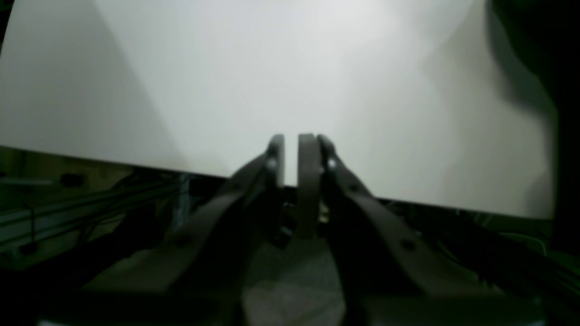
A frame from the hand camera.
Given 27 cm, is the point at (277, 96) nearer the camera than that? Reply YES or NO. YES
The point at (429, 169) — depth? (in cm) 14.0
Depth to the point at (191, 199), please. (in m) 0.908
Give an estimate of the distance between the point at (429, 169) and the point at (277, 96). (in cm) 9.9
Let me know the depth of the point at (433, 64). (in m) 0.138
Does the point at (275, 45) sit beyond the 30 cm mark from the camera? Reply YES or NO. NO
